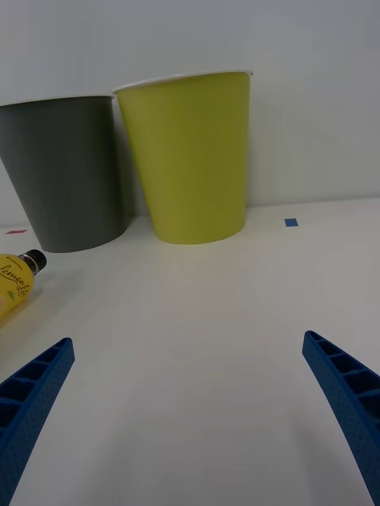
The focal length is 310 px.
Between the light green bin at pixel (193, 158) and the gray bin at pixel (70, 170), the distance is 18.8 centimetres.
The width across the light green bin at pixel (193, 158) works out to 17.3 centimetres.
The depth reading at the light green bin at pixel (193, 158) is 42.4 centimetres.
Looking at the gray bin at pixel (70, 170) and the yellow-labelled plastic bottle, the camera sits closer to the yellow-labelled plastic bottle.
